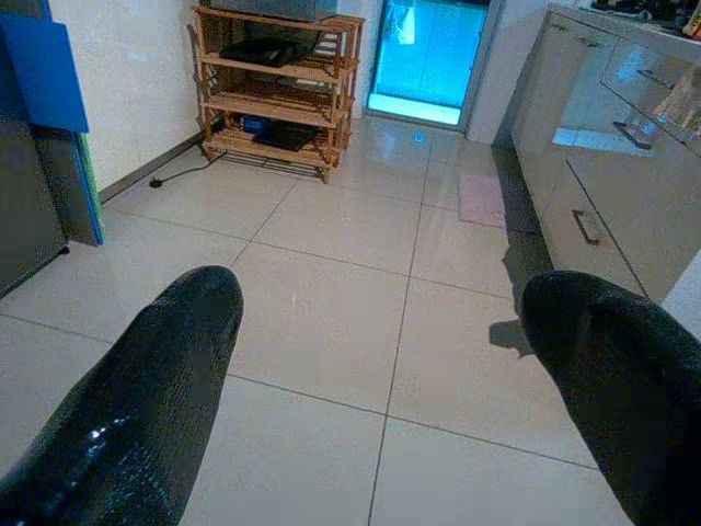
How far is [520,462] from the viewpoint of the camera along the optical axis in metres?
0.868

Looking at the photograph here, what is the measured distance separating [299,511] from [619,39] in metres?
1.359

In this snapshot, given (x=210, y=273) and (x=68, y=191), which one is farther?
(x=68, y=191)

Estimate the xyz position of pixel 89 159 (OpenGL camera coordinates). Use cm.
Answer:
(-69.4, 26.5, -118.5)

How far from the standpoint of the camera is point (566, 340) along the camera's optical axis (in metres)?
0.085

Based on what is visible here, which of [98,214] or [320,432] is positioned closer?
[320,432]

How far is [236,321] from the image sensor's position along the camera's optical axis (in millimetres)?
103

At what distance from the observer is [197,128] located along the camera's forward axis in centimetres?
176.3

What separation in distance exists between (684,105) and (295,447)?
0.931 metres

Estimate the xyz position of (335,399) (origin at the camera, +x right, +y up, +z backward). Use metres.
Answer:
(-0.032, -0.292, -0.935)

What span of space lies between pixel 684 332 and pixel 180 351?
0.078m

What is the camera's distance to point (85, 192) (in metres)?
1.193

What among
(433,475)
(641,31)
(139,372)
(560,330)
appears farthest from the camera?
(641,31)

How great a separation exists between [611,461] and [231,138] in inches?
72.72

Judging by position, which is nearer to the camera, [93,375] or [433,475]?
[93,375]

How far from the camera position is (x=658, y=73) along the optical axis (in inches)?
37.24

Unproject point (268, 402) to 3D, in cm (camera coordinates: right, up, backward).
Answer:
(-16.7, -29.1, -91.0)

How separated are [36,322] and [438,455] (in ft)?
3.017

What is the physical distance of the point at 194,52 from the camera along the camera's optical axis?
5.349ft

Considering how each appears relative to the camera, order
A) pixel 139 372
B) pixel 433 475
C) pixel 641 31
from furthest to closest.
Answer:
pixel 641 31
pixel 433 475
pixel 139 372

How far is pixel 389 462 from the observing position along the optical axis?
33.09 inches

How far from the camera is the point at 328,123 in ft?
5.264
